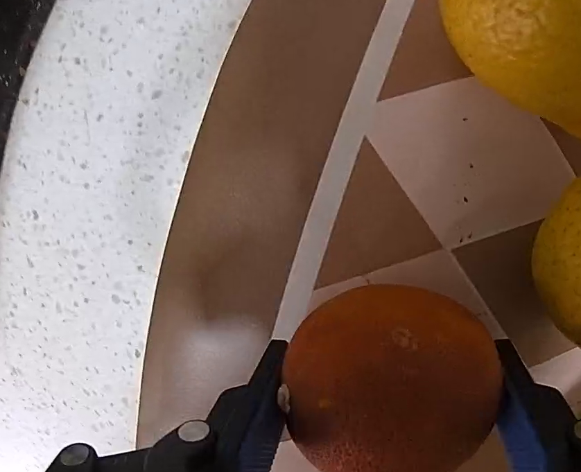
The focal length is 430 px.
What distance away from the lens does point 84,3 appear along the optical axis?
0.136m

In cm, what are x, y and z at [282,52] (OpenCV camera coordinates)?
(-0.5, -5.7, 12.5)

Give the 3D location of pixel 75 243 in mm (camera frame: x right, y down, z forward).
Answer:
(-81, 3, 145)

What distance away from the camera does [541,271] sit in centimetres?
9.5

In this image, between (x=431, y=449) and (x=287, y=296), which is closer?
(x=431, y=449)

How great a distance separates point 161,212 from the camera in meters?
0.137

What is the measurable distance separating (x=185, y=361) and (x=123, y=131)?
81 mm

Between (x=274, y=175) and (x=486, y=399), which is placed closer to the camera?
(x=486, y=399)

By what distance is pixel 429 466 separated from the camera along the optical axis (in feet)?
0.283

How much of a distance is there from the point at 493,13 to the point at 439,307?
0.067m

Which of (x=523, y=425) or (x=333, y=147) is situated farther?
(x=333, y=147)

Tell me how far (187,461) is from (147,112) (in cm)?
10.8

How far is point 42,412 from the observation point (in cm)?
15.8

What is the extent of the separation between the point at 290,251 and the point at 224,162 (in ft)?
0.113

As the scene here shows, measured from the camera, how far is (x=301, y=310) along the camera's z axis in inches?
5.23

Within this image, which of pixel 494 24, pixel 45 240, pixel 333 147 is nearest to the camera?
pixel 494 24

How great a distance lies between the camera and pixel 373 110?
0.123 metres

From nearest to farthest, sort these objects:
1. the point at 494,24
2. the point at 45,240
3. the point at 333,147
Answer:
the point at 494,24 → the point at 333,147 → the point at 45,240

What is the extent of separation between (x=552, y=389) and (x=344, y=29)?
0.387 feet

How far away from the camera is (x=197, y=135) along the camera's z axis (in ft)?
0.434

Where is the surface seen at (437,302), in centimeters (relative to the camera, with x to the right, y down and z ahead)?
(3.4, 1.6, 9.4)

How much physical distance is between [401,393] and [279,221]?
66 millimetres

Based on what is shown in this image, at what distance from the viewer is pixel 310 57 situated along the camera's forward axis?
12.4cm
